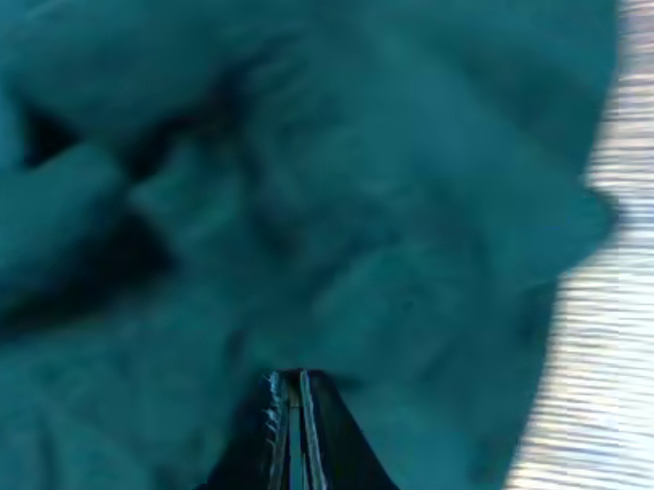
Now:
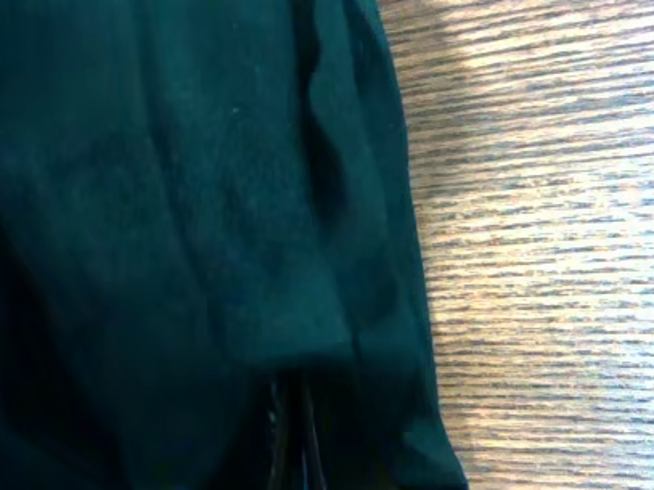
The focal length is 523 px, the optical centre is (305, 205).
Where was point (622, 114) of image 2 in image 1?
[648, 228]
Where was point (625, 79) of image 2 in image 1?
[651, 207]
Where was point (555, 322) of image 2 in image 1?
[595, 357]
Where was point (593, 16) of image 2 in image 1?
[634, 167]
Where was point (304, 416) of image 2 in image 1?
on the gripper
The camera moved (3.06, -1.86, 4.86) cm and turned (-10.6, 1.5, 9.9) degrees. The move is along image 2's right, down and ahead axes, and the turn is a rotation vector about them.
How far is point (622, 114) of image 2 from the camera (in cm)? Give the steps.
In image 1: (648, 228)
Lens distortion: small
With the camera's turn undone = (648, 228) rotated by (10.6, -1.5, -9.9) degrees = (626, 73)
Disparity in y = 73 − 114 = -41 px
Pixels from centre = 73 − 205 = -132 px
Depth = (focal length × move down − pixels from centre × move ahead) / disparity = (523 × (-1.86) − (-132) × 4.86) / (-41) = (-972.78 − (-641.52)) / (-41) = -331.26 / (-41) = 8.1 cm
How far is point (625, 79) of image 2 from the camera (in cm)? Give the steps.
In image 1: (651, 207)
Lens distortion: small
With the camera's turn undone = (651, 207) rotated by (10.6, -1.5, -9.9) degrees = (627, 51)
Disparity in y = 51 − 79 = -28 px
Pixels from centre = 51 − 205 = -154 px
Depth = (focal length × move down − pixels from centre × move ahead) / disparity = (523 × (-1.86) − (-154) × 4.86) / (-28) = (-972.78 − (-748.44)) / (-28) = -224.34 / (-28) = 8.0 cm
